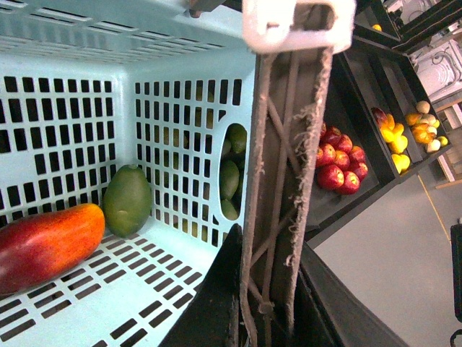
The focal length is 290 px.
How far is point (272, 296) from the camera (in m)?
0.070
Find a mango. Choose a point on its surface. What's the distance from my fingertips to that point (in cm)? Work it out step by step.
Where the fingertips would meet: at (259, 230), depth ≈ 10.2 cm
Mango: at (43, 243), depth ≈ 25.9 cm
Ahead = object depth − fingertip depth = 25.9 − 10.2 = 15.7 cm
Right of the fingertips ≈ -18.0 cm
Down from the fingertips ≈ 4.1 cm
Distance = √(ahead² + right² + down²) = √(15.7² + (-18.0)² + 4.1²) = 24.2 cm
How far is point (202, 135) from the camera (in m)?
0.292
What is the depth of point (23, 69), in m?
0.263
